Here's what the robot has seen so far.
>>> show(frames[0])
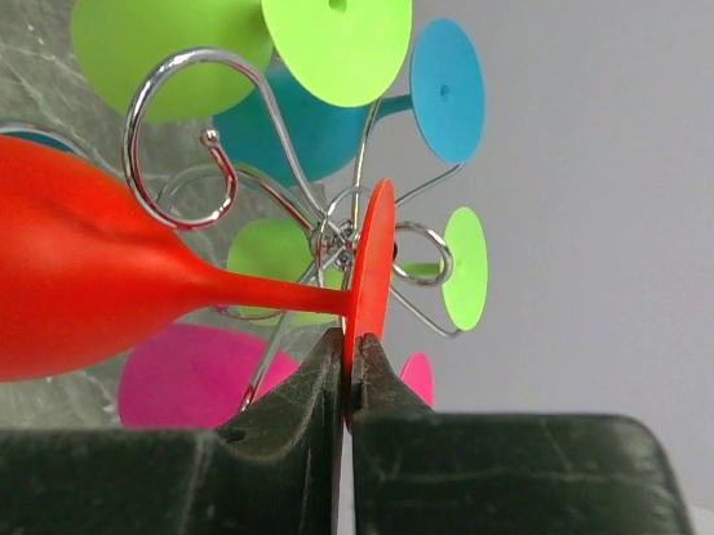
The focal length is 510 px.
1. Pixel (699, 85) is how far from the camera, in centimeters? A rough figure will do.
Approximately 46 cm.
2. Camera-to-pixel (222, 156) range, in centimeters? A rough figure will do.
It's 15 cm away.
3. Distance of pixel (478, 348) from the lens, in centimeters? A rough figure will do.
I'd say 68 cm.
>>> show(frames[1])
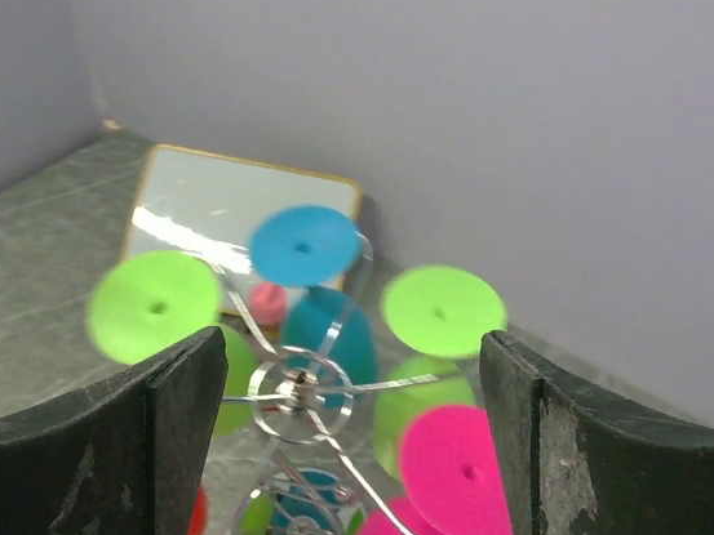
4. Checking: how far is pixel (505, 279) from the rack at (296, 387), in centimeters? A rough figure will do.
I'd say 48 cm.
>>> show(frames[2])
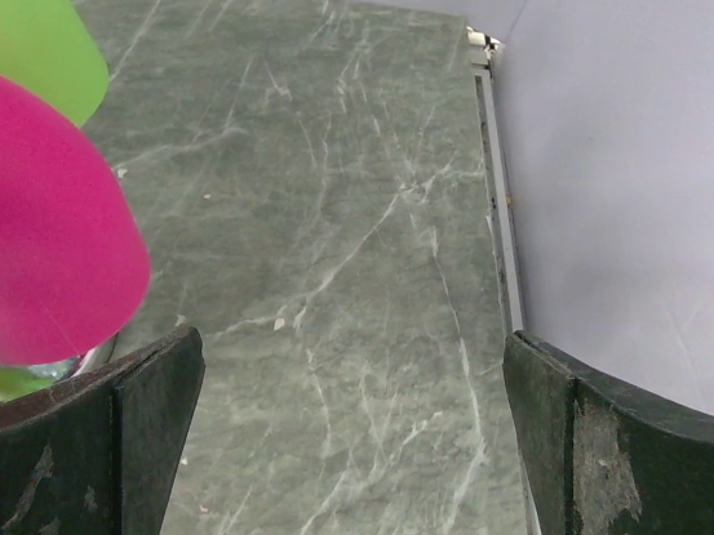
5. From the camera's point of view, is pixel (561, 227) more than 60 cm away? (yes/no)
No.
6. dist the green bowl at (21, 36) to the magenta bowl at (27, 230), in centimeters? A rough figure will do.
Looks like 11 cm.
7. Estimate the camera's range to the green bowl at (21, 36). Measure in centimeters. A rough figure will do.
22 cm or so.
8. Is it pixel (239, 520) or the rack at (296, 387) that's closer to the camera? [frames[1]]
The closer one is the rack at (296, 387).
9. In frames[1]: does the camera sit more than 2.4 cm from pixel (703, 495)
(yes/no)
Yes.
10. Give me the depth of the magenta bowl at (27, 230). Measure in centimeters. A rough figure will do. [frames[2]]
That's 16 cm.
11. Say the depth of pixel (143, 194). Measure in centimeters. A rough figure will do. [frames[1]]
71 cm.
